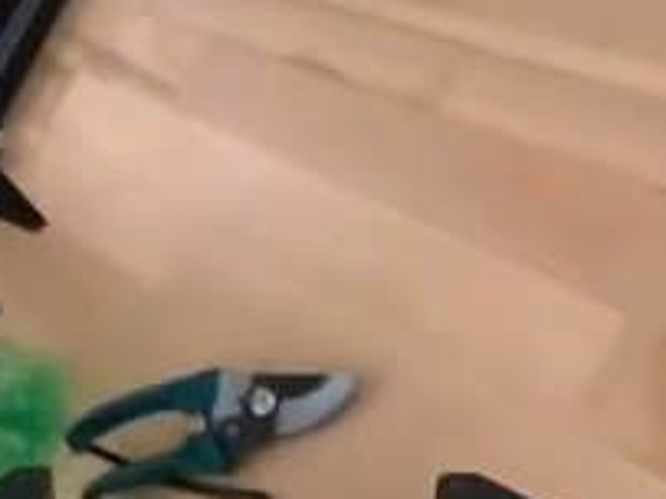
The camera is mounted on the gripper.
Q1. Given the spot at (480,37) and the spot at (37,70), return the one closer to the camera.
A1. The spot at (480,37)

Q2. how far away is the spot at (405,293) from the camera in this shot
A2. Approx. 18.7 inches

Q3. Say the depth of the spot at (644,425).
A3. Approx. 15.4 inches

